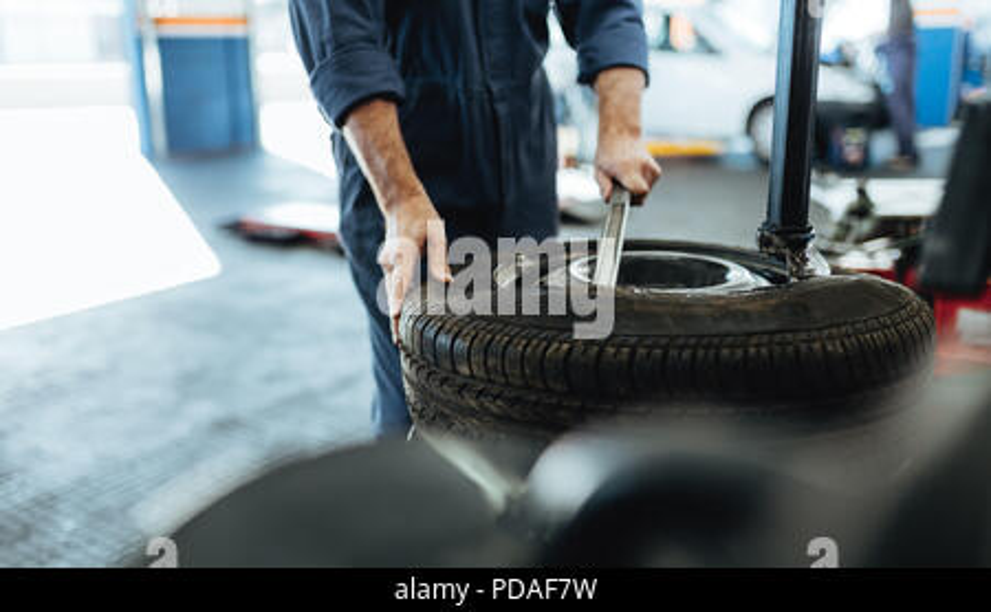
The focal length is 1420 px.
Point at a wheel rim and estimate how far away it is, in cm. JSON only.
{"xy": [674, 274], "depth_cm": 203.2}
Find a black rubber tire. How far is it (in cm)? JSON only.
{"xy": [666, 355], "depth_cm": 152.8}
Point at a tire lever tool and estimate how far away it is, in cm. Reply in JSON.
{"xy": [613, 238], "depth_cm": 187.3}
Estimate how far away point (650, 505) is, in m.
1.390
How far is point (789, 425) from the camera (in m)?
1.532
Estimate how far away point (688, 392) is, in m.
1.517
